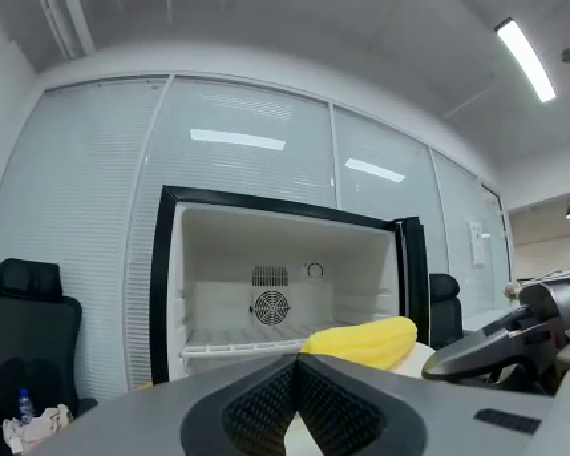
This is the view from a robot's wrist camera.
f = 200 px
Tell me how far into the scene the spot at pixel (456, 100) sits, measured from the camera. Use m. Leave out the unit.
1.827
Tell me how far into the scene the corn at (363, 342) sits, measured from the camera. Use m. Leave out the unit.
0.158
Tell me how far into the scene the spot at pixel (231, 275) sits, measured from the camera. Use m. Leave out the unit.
0.428
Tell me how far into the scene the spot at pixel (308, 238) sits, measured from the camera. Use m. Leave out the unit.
0.368
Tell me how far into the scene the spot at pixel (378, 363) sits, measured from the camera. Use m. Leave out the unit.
0.149
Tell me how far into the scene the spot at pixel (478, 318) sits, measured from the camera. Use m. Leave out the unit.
1.235
